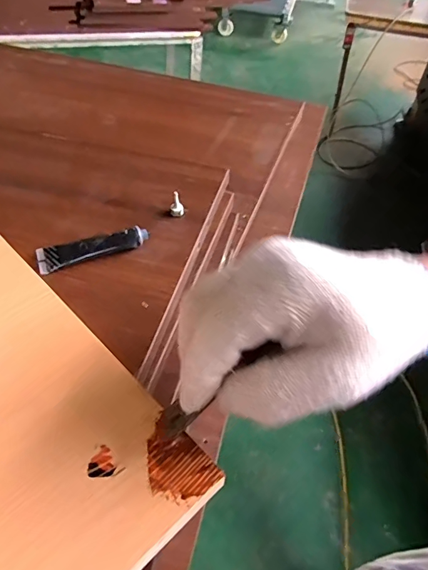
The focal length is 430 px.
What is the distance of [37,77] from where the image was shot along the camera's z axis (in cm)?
100.8

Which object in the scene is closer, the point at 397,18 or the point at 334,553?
the point at 334,553

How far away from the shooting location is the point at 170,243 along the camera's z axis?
38.5cm

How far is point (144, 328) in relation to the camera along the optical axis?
1.065ft

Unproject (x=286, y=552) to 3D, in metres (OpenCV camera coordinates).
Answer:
(0.227, 0.832, 1.345)

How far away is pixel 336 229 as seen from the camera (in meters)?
2.143

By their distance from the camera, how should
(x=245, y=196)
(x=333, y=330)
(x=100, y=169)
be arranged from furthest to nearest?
(x=245, y=196) → (x=100, y=169) → (x=333, y=330)

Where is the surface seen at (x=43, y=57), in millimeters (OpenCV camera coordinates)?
(-408, -544, 1035)

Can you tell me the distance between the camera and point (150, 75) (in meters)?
1.005

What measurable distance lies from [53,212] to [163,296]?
0.484 ft

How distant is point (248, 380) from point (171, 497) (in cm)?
7.8

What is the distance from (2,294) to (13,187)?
159 millimetres

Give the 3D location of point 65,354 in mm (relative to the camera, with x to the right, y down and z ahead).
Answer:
(-98, 46, 286)

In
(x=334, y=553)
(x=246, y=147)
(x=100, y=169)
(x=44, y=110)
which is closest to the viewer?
(x=100, y=169)

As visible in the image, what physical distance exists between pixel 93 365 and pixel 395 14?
7.500 ft

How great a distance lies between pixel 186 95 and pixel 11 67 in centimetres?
43.8

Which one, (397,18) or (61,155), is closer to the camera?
(61,155)

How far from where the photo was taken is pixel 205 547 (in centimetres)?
128.1

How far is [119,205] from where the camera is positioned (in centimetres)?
41.4

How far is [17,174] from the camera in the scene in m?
0.447

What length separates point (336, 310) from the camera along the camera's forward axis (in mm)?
203

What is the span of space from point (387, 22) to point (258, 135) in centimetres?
152.0

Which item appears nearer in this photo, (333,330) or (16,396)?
(333,330)
